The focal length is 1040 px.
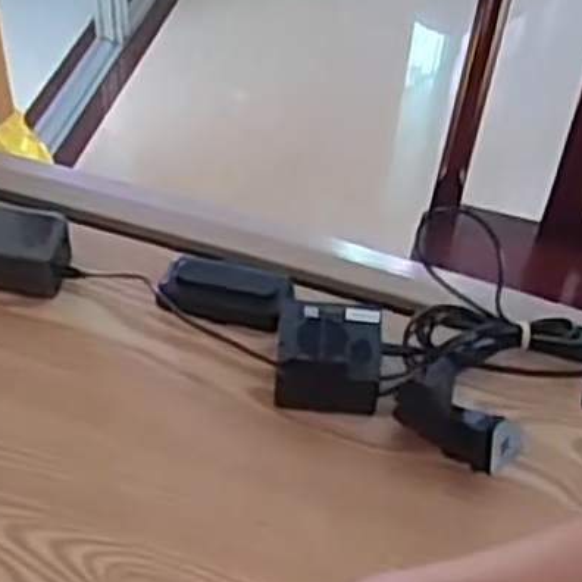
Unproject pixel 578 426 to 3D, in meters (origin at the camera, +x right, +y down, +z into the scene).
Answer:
(0.214, 0.101, 0.797)

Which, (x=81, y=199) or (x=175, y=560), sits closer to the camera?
(x=175, y=560)

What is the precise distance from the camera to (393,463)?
766 mm

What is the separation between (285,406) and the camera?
794 mm

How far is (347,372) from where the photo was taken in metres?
0.759

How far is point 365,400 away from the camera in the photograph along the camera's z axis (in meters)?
0.778

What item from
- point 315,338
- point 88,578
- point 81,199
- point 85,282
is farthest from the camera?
point 81,199

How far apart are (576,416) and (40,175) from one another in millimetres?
509

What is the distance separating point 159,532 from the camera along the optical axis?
717 mm

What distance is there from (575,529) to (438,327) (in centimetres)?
35.0

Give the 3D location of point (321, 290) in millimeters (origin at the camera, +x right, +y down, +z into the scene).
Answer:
(25, -1, 869)

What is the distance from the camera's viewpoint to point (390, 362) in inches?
31.81

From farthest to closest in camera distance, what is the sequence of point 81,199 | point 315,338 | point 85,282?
point 81,199
point 85,282
point 315,338

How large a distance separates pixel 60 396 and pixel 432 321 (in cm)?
29.1

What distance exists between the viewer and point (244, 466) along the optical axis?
0.755 m

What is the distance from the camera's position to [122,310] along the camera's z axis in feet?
2.740

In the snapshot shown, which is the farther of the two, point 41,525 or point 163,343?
point 163,343

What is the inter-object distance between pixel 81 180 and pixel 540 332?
42.8 cm

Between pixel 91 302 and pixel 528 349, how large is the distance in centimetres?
34.7

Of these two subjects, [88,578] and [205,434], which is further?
[205,434]

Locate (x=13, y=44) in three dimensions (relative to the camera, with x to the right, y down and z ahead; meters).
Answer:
(-0.705, -0.626, 2.598)

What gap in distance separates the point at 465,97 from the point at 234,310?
2.073ft

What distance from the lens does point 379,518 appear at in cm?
73.8
